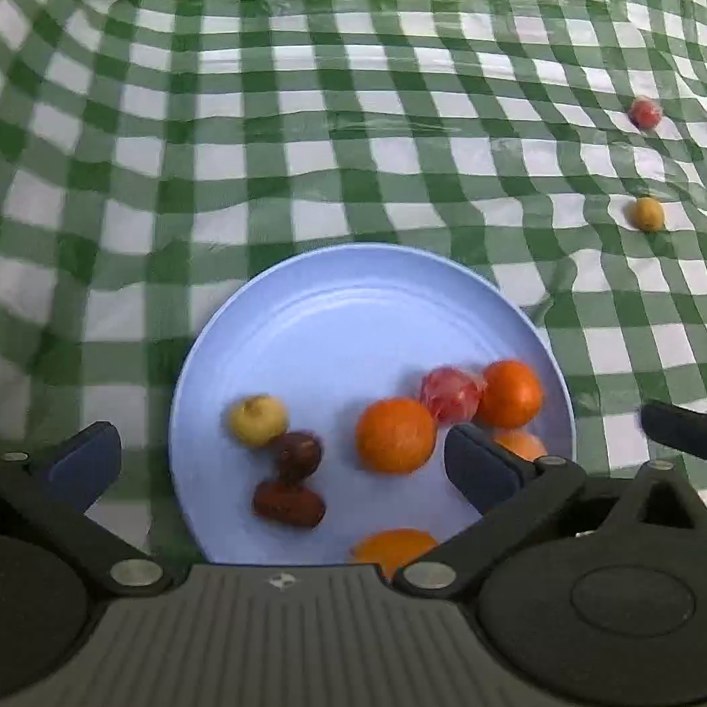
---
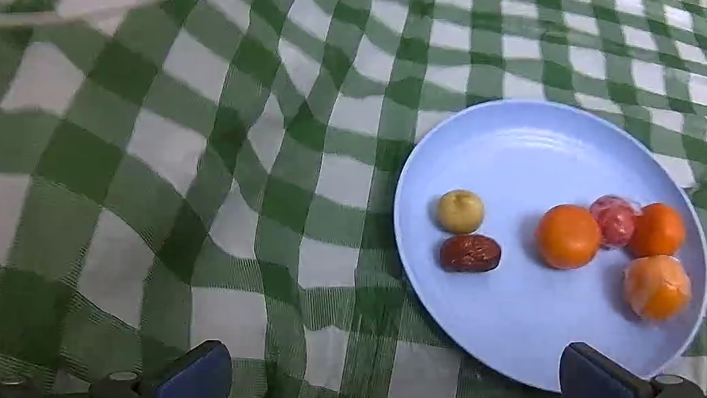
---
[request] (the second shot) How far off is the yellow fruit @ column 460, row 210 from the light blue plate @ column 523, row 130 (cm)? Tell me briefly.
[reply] Close to 9.1 centimetres.
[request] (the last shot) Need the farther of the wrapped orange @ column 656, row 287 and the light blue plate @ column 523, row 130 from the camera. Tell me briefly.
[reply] I think the light blue plate.
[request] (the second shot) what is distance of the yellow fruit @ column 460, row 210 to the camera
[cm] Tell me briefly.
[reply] The yellow fruit @ column 460, row 210 sits about 28.2 centimetres away.
